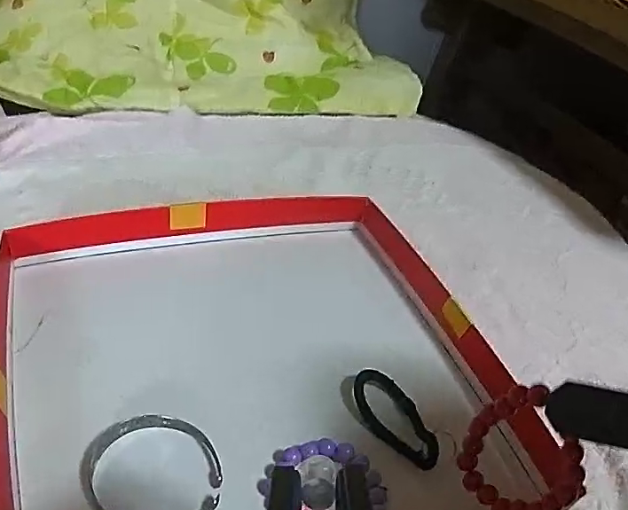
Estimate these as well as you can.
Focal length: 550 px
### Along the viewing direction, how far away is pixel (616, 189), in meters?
The depth is 0.861 m.

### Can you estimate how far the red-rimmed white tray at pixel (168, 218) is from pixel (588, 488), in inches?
It's about 12.6 in.

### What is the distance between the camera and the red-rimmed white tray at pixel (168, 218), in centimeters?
Roughly 36.1 cm from the viewpoint.

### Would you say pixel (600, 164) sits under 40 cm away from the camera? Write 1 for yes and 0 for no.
0

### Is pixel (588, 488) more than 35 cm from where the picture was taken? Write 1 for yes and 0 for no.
0

